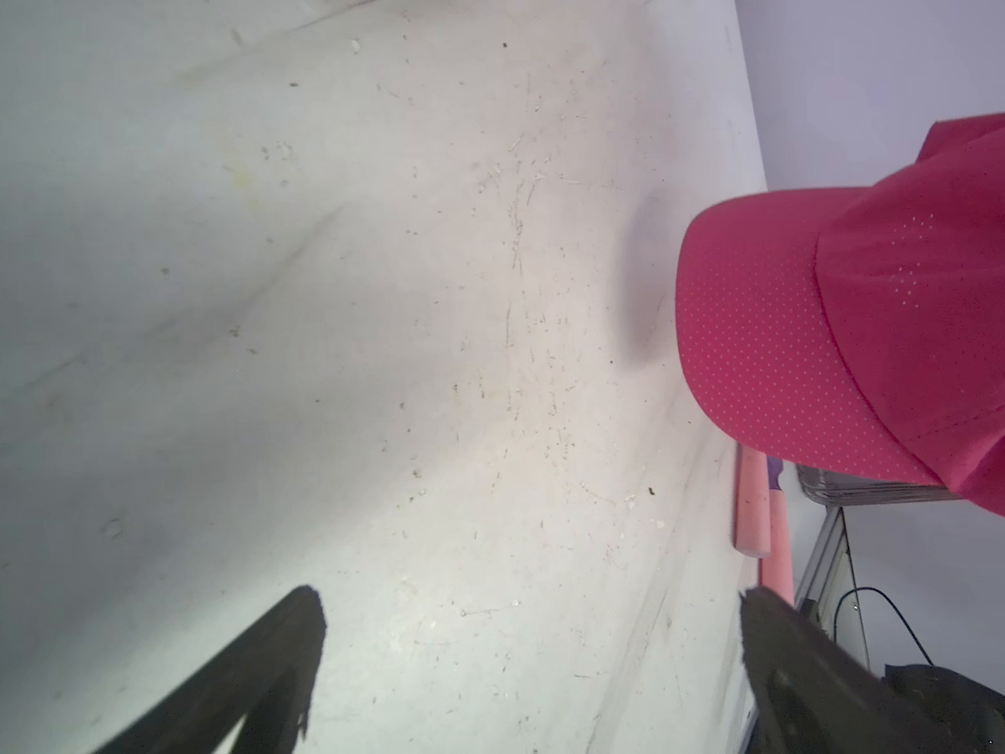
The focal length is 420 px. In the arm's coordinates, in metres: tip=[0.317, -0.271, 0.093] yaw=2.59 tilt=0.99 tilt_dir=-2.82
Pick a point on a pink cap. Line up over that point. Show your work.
Pink cap: pixel (887, 349)
Going straight down, the gripper lands at: (385, 563)
Error right in the image ≈ 0.152 m
Error up in the image ≈ 0.076 m
Image right, in the arm's axes = (cos(yaw), sin(yaw)) = (cos(2.59), sin(2.59)) = (-0.852, 0.524)
Image up, in the arm's axes = (-sin(yaw), cos(yaw)) = (-0.524, -0.852)
Move = error right × image right + error up × image up = 0.152 × (-0.852, 0.524) + 0.076 × (-0.524, -0.852) = (-0.169, 0.015) m
Goal = tip + move = (0.317, -0.271) + (-0.169, 0.015) = (0.148, -0.256) m
Length of the move = √((-0.169)² + 0.015²) = 0.170 m
Already lined up (within 0.02 m)? 0.170 ≥ 0.02, so no
